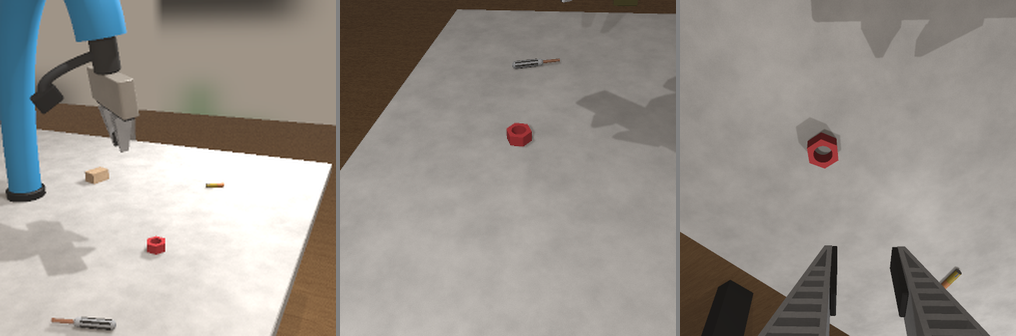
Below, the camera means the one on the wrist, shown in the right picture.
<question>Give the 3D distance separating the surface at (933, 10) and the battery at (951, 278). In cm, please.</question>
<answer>39.5 cm</answer>
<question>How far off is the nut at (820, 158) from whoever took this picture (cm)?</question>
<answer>30.6 cm</answer>
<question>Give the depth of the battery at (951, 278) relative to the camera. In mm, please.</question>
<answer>453 mm</answer>
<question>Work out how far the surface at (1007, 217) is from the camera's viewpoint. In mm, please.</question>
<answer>394 mm</answer>
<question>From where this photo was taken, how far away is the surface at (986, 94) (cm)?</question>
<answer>28.9 cm</answer>
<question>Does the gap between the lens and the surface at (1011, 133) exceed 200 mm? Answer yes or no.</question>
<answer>Yes</answer>
